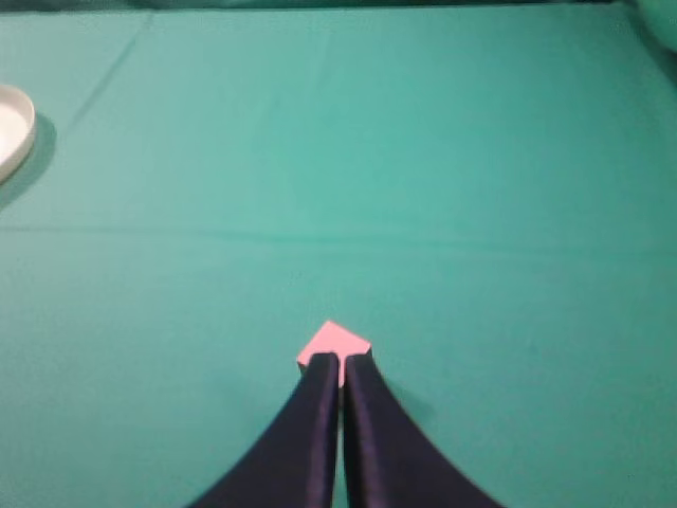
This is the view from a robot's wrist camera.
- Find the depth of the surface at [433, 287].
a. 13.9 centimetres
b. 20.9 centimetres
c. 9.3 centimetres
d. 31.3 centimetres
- d
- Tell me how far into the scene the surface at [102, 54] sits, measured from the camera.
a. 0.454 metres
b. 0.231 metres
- a
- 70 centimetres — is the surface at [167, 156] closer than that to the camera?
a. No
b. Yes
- b
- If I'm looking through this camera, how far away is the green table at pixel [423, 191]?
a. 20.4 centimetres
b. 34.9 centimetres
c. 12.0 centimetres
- b
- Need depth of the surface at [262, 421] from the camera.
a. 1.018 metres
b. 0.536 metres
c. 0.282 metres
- c
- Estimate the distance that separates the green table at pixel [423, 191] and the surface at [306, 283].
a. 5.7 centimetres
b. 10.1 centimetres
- b
